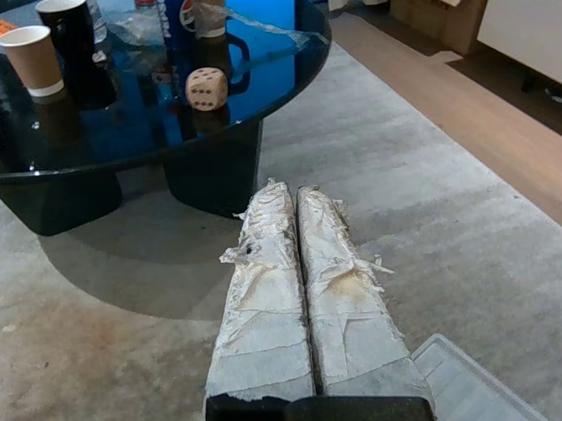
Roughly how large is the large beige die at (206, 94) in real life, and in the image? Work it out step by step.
Real size ≈ 6.5 cm
Edge pixels: (206, 67), (206, 111)
Size in pixels = 111 − 67 = 44 px
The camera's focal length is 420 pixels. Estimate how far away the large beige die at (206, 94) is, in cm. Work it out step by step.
Depth = focal length × real size / size in pixels = 420 × 6.5 / 44 = 62.0 cm
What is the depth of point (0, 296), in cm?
95.5
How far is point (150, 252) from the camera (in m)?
1.015
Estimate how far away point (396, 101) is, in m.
1.447
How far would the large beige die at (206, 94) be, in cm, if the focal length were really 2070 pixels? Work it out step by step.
Depth = focal length × real size / size in pixels = 2070 × 6.5 / 44 = 305.8 cm
